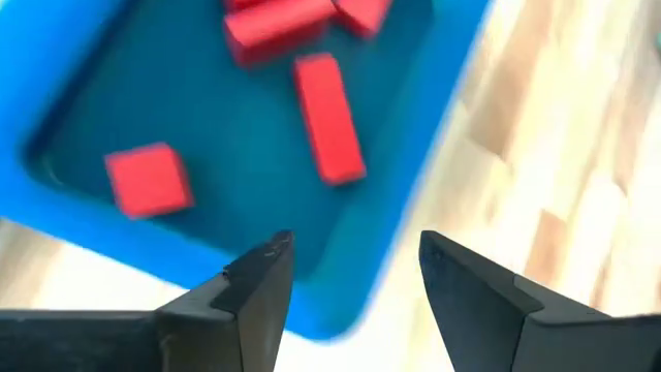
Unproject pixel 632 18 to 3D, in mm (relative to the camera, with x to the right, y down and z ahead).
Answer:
(271, -154, 299)

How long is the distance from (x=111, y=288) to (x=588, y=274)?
339mm

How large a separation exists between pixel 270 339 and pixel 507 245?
22.5 centimetres

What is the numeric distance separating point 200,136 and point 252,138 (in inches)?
1.17

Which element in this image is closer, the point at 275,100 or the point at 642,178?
the point at 275,100

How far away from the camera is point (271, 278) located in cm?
7.6

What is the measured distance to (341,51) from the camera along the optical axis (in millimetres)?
223

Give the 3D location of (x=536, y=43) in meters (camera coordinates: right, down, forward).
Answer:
(0.166, -0.118, 0.270)

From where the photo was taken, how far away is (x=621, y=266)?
0.909ft

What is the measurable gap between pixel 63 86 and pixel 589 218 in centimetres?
37.3

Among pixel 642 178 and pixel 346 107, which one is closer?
pixel 346 107

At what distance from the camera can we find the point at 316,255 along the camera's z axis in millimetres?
211

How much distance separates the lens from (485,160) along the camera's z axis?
249 millimetres

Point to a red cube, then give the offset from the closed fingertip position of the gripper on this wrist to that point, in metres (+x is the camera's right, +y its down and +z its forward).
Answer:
(148, 180), offset (-0.102, -0.023, 0.057)

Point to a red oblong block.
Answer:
(329,118)

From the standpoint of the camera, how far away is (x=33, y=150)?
172 mm

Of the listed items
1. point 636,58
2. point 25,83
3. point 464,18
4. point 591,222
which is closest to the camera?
point 25,83

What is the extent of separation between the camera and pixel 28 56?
146 mm

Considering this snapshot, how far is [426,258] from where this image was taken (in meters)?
0.10
